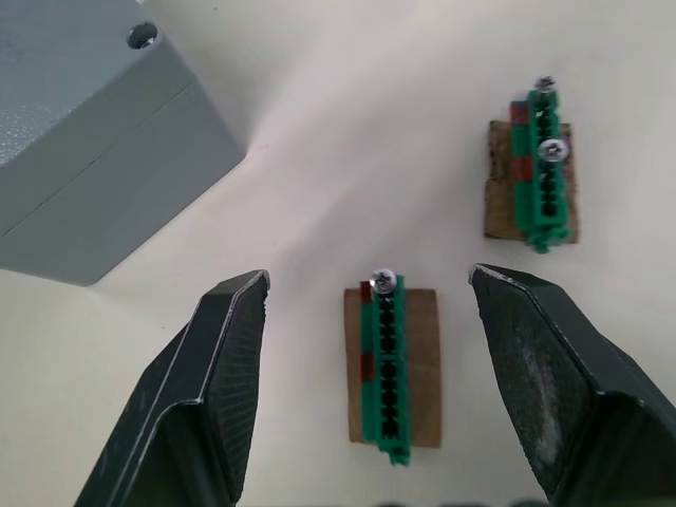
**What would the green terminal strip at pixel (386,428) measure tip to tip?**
roughly 4.2 centimetres

